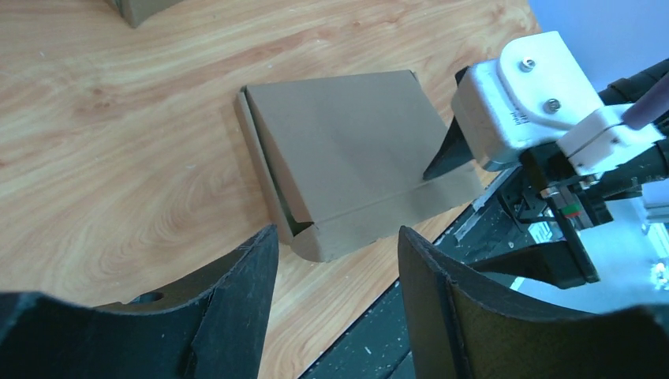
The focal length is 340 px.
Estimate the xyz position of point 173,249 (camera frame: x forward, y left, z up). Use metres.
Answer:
(0.261, 0.128, -0.044)

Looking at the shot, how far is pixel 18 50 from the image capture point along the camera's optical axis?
0.772 feet

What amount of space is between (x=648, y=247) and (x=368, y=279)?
666mm

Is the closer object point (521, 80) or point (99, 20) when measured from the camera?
point (521, 80)

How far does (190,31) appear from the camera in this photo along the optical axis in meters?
0.298

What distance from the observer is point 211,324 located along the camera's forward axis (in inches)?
2.81

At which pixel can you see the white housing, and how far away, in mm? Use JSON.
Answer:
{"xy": [513, 103], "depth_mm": 186}

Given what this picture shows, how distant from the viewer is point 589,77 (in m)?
0.662

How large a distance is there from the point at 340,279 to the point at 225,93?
0.659 ft

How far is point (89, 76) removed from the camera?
25.4 centimetres

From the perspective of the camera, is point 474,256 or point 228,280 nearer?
point 228,280

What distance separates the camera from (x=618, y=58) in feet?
2.015

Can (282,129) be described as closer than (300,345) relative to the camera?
Yes

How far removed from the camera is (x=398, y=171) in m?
0.296

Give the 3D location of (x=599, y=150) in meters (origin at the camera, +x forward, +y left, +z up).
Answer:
(0.157, -0.121, 0.020)

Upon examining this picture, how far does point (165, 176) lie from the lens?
0.267 m

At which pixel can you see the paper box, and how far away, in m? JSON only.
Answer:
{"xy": [347, 142], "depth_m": 0.291}

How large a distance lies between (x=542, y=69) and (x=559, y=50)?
0.018 m

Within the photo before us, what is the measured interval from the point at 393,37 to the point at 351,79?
0.135 metres
